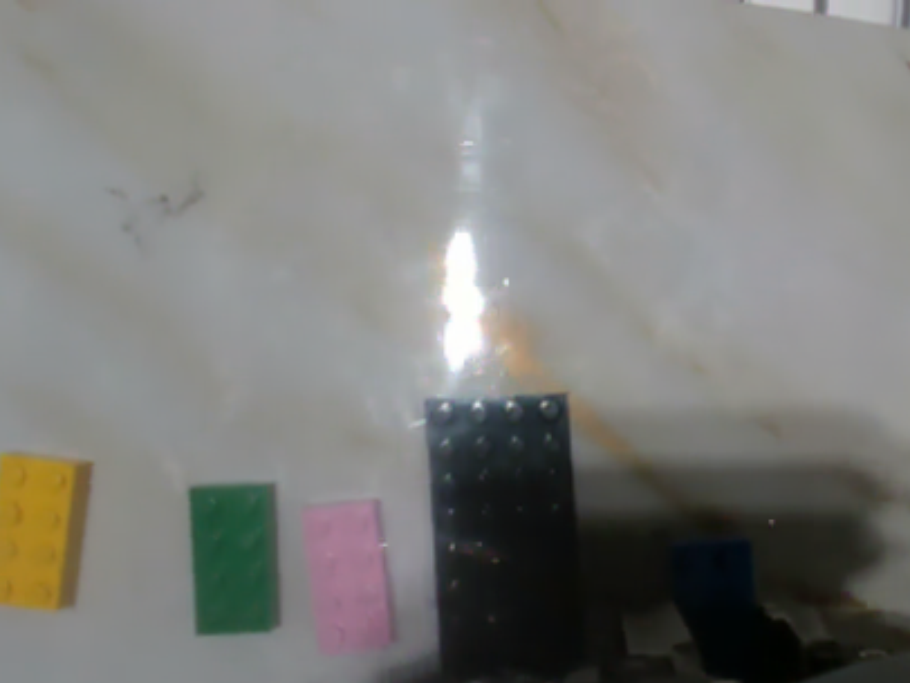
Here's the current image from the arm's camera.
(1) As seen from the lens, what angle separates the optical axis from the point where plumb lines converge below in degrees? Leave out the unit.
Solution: 3
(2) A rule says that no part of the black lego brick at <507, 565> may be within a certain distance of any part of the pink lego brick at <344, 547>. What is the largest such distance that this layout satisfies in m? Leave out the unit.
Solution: 0.010
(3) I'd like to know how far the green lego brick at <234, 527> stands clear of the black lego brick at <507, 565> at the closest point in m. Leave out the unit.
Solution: 0.033
